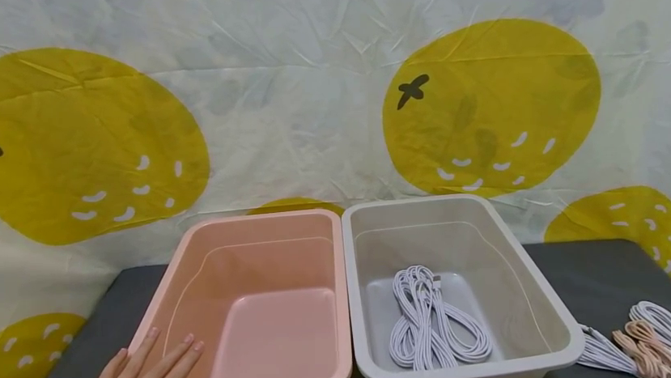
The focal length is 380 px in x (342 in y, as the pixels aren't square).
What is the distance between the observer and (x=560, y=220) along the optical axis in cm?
69.0

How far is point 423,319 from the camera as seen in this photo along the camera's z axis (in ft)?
1.757

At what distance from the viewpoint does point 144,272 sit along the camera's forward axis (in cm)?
80.5

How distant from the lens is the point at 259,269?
0.655m

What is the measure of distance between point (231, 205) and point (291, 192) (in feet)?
0.391

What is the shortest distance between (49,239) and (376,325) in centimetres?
54.7

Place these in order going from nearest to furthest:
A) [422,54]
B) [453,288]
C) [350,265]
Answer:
[350,265], [422,54], [453,288]

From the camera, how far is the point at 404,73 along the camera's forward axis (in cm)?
56.3

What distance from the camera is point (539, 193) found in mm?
663

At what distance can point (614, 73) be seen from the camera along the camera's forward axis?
20.59 inches

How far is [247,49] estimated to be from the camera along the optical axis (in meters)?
0.565

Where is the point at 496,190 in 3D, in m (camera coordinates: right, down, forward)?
(0.293, 0.002, 0.669)

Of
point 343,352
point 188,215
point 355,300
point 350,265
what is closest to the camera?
point 343,352

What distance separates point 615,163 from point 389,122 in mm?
394

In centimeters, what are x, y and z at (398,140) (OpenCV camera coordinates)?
(10.4, -8.8, 62.8)

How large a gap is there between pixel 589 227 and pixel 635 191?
10.6 centimetres

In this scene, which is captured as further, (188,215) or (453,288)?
(188,215)

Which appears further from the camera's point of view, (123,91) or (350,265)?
(123,91)

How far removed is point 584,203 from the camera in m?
0.664

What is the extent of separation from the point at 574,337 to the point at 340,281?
25.4 centimetres

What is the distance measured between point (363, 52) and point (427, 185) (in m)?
0.272

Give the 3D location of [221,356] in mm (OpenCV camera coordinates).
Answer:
(-170, 278, 567)
